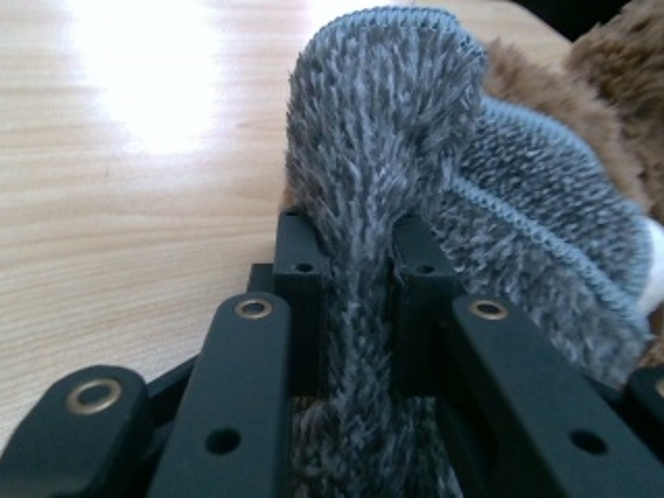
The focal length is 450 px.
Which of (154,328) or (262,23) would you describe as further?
(262,23)

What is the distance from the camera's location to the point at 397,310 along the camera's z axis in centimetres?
8.6

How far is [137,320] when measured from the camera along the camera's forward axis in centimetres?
17.5

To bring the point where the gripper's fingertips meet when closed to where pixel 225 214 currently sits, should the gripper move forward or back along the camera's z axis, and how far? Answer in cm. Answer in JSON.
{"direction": "forward", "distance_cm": 11.5}

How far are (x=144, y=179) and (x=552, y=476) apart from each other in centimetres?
21.9

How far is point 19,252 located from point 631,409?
0.677 ft

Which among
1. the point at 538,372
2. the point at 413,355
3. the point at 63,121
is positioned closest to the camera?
the point at 538,372

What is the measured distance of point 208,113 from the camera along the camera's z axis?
0.888ft

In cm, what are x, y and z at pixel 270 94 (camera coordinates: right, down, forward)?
(-4.2, -10.4, 30.3)

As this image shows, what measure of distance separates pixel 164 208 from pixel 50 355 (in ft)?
0.275

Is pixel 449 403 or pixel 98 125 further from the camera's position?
pixel 98 125

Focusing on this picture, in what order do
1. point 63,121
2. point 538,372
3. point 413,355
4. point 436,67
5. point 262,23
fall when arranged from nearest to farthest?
point 538,372
point 413,355
point 436,67
point 63,121
point 262,23

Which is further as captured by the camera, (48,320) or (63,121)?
(63,121)

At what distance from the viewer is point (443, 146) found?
0.380 ft

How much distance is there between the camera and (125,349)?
16.7cm

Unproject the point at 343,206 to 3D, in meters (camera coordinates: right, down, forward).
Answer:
(0.002, -0.009, 0.098)

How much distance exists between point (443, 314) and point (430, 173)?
46 millimetres

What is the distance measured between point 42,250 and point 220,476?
17.6 centimetres

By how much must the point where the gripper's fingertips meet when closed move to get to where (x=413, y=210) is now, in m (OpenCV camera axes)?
(0.018, -0.005, 0.002)

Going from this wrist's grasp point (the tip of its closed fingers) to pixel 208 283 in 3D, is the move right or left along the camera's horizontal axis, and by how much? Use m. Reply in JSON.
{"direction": "left", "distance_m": 0.055}

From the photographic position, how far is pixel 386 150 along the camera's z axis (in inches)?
3.97

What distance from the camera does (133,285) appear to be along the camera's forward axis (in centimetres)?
18.5

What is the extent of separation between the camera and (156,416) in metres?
0.068

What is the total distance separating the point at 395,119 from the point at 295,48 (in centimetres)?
28.4

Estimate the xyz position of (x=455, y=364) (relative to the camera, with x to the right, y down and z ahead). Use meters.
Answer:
(0.021, 0.019, 0.076)

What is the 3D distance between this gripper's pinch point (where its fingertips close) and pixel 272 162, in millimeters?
161

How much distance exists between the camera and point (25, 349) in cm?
15.7
